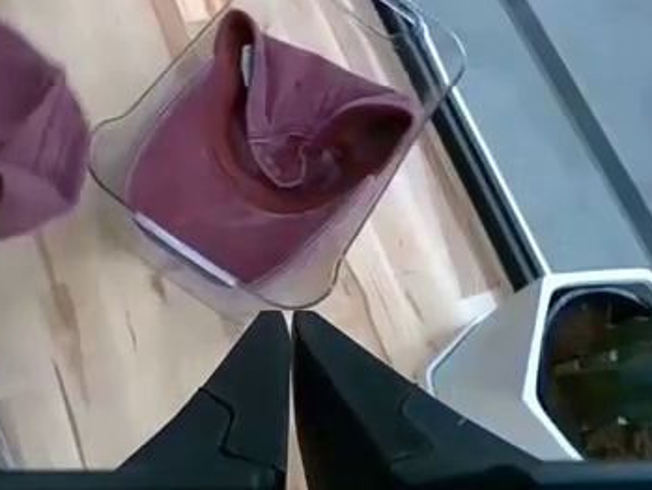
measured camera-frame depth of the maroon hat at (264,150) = 466 millimetres
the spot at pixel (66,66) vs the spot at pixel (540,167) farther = The spot at pixel (540,167)
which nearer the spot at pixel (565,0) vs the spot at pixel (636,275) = The spot at pixel (636,275)
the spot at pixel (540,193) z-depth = 1664 millimetres
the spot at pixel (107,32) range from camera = 488 millimetres
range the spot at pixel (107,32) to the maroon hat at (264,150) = 172 millimetres
